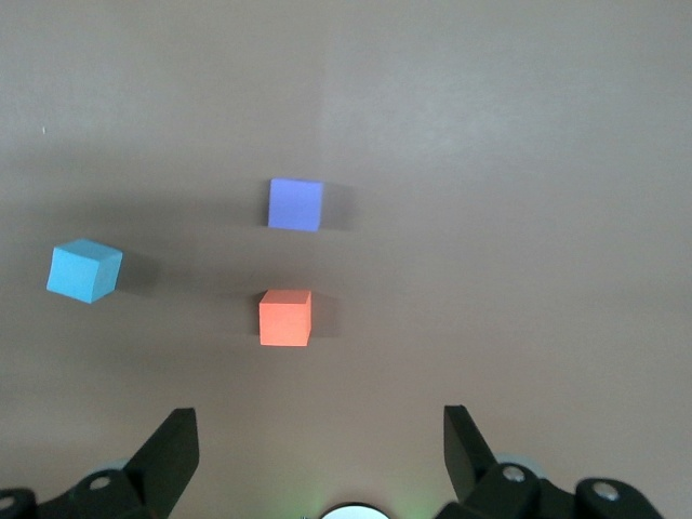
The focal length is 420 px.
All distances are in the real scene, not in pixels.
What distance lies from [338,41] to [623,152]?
0.397 meters

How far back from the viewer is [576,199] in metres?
0.563

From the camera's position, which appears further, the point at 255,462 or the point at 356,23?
the point at 255,462

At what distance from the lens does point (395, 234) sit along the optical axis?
22.88 inches

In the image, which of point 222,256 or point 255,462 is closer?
point 222,256

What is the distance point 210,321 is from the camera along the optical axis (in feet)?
2.040

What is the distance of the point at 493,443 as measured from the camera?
663 mm

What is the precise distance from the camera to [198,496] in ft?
2.304

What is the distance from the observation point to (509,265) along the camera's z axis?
58.8 cm

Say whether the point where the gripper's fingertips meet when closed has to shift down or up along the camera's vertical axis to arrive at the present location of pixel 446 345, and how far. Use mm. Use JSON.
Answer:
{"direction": "down", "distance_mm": 66}

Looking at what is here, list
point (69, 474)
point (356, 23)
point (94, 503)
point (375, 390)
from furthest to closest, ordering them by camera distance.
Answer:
point (69, 474) → point (375, 390) → point (356, 23) → point (94, 503)

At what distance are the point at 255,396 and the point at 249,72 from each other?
0.467 m

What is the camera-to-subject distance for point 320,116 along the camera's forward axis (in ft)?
1.785

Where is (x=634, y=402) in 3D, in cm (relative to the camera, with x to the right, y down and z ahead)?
(43.9, 21.8, 63.8)

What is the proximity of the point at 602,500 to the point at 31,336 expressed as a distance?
0.768 m

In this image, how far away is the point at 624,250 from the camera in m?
0.579

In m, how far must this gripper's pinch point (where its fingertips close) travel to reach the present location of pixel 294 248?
0.438

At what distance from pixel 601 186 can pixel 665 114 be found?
0.374 feet

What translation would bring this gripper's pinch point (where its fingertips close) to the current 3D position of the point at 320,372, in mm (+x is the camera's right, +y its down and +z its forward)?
(-32, 110, 474)

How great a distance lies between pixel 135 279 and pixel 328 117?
0.362m

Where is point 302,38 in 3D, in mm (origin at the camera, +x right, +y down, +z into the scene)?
(-58, -279, 521)

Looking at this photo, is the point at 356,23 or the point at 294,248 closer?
the point at 356,23

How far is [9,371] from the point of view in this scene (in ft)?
2.127

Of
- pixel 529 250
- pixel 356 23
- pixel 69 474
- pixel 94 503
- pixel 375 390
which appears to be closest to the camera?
pixel 94 503

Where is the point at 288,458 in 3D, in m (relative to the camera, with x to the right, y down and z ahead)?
(-0.099, 0.323, 0.680)

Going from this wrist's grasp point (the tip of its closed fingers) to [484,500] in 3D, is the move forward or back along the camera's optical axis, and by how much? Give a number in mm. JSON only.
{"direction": "back", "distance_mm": 70}

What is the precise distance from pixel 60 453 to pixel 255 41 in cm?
71.5
